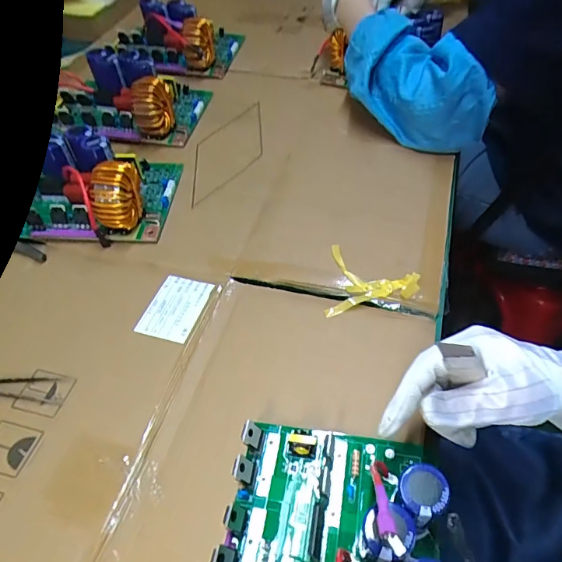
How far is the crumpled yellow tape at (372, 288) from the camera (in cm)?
41.6
